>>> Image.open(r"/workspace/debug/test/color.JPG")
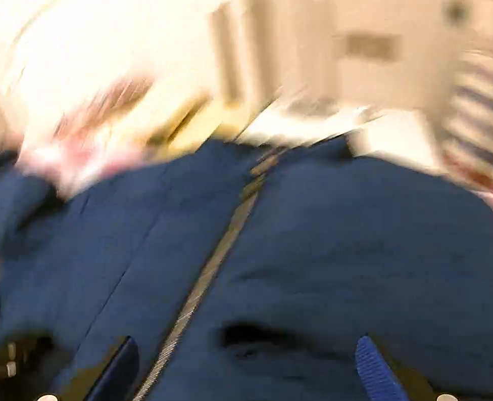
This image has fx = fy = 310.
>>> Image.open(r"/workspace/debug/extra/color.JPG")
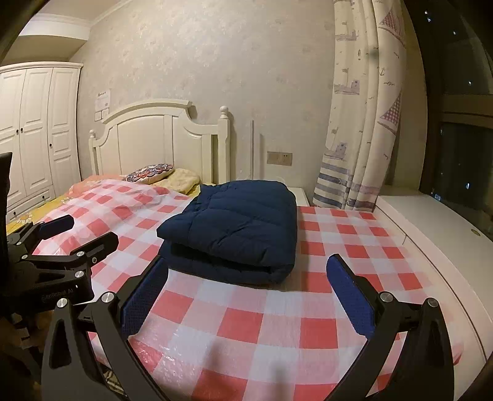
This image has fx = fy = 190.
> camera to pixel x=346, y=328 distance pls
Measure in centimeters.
I'd say 21.5 centimeters.
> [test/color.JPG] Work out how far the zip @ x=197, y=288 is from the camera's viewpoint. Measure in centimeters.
About 20.4 centimeters from the camera.
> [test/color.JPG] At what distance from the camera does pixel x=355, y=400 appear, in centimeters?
It's about 12.4 centimeters away.
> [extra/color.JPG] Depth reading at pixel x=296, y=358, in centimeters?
18.1 centimeters or so.
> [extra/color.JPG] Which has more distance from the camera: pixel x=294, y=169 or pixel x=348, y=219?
Looks like pixel x=294, y=169.
